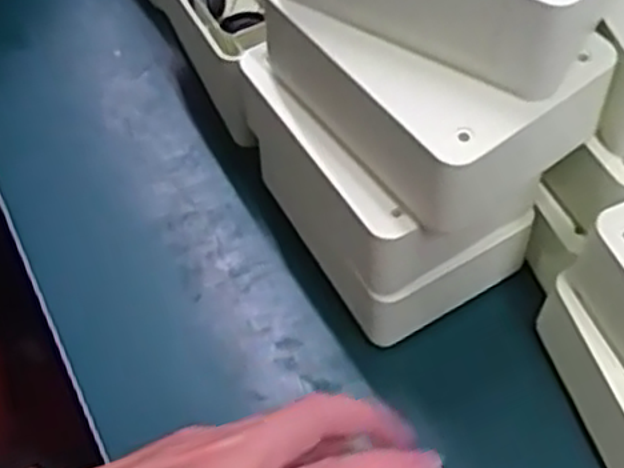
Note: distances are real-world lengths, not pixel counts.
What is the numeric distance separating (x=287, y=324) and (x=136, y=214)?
0.119m

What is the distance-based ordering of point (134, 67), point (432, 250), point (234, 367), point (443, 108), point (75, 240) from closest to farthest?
point (443, 108) < point (432, 250) < point (234, 367) < point (75, 240) < point (134, 67)

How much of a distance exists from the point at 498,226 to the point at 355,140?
0.308 feet

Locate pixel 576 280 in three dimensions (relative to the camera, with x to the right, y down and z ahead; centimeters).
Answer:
(13.4, 2.3, 42.9)

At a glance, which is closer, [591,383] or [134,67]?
[591,383]

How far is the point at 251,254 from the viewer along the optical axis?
511mm

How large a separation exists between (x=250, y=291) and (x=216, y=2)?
0.178 meters

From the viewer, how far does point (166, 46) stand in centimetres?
60.1

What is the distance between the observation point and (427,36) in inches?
14.17

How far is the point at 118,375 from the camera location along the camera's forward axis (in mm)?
475

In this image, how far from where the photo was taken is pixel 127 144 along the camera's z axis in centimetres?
55.0

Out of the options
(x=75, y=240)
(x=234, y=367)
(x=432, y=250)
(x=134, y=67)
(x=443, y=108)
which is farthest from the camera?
(x=134, y=67)

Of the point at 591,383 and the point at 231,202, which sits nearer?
the point at 591,383

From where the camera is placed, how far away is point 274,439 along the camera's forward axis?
1.219ft

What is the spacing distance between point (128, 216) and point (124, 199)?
0.51 inches

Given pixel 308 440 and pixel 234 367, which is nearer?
pixel 308 440

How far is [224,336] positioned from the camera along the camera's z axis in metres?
0.484

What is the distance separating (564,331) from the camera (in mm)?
445

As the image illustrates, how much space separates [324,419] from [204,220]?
179 mm

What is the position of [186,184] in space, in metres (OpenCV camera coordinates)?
(-0.078, -0.032, 0.537)

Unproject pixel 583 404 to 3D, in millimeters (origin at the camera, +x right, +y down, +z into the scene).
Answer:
(139, 87, 442)

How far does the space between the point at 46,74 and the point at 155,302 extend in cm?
19.3

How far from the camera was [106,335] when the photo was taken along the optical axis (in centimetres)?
48.8
